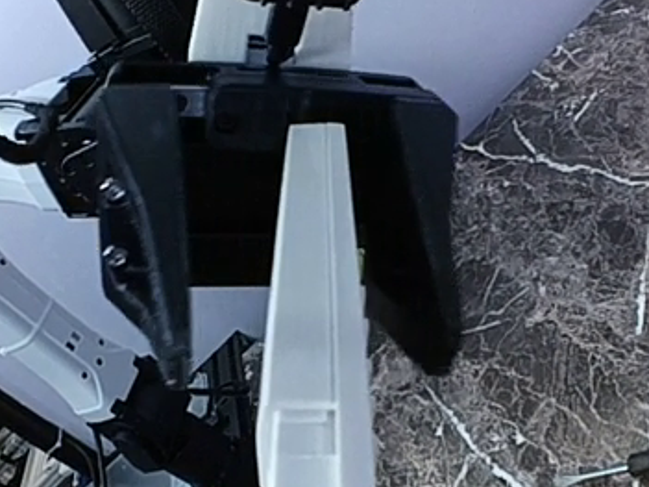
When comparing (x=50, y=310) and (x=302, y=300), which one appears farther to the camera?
(x=50, y=310)

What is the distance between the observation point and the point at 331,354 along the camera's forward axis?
91 mm

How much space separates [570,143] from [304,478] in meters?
0.53

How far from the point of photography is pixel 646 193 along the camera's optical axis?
433mm

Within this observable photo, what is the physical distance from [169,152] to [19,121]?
7.64 inches

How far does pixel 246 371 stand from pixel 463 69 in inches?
16.84

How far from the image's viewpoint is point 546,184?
0.53 m

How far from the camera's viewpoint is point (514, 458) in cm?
37.6

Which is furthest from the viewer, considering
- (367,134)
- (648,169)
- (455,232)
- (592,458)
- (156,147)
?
(455,232)

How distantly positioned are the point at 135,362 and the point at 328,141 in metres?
0.43

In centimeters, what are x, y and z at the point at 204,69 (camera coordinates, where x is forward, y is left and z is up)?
(18.0, 3.5, 5.1)

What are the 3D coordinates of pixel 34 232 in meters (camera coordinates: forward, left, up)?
(0.679, 0.334, 0.014)

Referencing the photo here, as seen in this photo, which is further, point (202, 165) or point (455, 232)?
point (455, 232)

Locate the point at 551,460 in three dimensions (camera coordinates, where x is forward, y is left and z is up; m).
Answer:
(0.355, -0.139, -0.131)

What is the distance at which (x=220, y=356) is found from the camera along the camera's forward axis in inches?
30.84

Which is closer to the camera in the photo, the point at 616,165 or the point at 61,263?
the point at 616,165

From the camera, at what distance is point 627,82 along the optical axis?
0.53m

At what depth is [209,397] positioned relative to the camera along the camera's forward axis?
0.71 metres

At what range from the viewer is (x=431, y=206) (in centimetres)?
15.1

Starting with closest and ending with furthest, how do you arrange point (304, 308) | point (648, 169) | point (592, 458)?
point (304, 308), point (592, 458), point (648, 169)

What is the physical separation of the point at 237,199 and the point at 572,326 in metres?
0.30

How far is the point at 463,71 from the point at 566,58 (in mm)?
124

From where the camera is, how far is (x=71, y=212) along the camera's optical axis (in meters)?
0.31
